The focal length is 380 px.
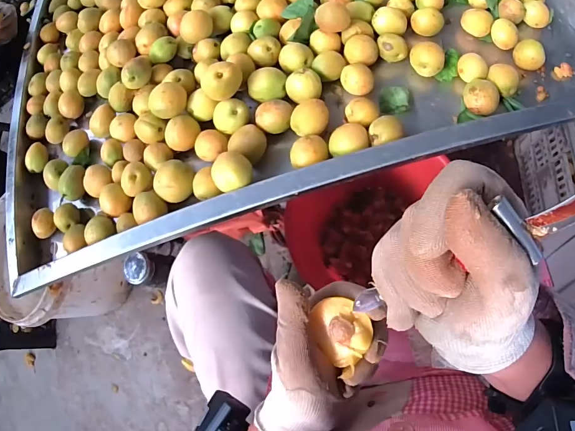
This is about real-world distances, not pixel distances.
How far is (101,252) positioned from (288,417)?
32.7 cm

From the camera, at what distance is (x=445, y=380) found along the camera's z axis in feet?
0.99

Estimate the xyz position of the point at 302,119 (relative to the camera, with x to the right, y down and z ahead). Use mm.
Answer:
(16, -114, 448)

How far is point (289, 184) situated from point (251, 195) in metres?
0.04

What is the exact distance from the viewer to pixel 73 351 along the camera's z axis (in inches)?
36.45

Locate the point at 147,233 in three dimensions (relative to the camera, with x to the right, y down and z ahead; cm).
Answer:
(-16.7, 1.9, 43.4)

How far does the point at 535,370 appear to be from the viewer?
180mm

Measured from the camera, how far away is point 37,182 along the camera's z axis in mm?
546

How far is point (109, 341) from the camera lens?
0.89m

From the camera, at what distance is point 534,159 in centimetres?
72.7

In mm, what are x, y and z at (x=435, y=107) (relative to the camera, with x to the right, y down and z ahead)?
(190, -145, 461)

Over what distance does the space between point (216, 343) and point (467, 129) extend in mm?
376

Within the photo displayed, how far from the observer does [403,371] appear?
1.099 ft

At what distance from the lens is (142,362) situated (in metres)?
0.86

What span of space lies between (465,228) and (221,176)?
33.1 cm

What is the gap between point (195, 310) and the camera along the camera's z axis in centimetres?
42.2

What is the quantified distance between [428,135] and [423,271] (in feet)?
0.92

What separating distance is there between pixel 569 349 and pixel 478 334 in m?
0.08
